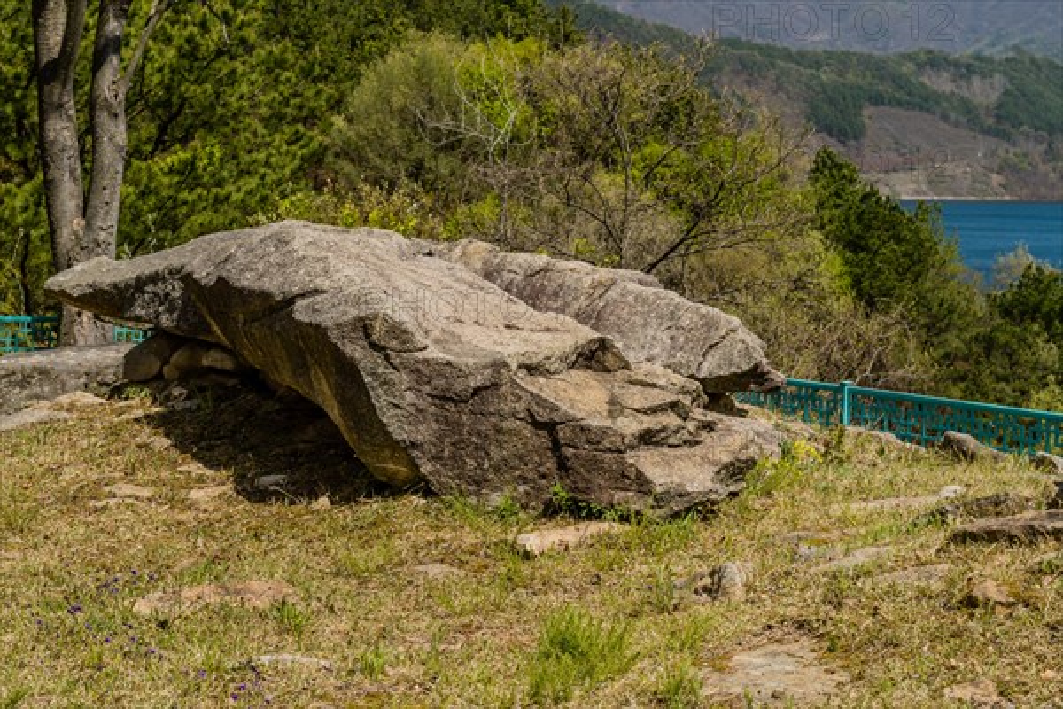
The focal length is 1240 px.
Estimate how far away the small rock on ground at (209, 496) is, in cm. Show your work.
Edge pixels: (186, 497), (232, 491)
Physical span ≈ 40.2 cm
Apparent span = sqrt((232 - 186)^2 + (497 - 491)^2) = 46 px
Depth = focal length * physical span / apparent span = 1240 * 40.2 / 46 = 1083.7 cm
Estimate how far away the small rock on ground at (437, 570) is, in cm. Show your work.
Edge pixels: (413, 570), (460, 570)
Physical span ≈ 33.0 cm
Apparent span = 460 - 413 = 47 px
Depth = focal length * physical span / apparent span = 1240 * 33.0 / 47 = 870.6 cm
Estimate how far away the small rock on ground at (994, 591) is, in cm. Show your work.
Edge pixels: (964, 600), (1017, 600)
Physical span ≈ 27.8 cm
Apparent span = 1017 - 964 = 53 px
Depth = focal length * physical span / apparent span = 1240 * 27.8 / 53 = 650.4 cm
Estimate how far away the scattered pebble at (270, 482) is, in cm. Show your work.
Edge pixels: (254, 481), (287, 481)
Physical span ≈ 29.3 cm
Apparent span = 287 - 254 = 33 px
Depth = focal length * physical span / apparent span = 1240 * 29.3 / 33 = 1101.0 cm
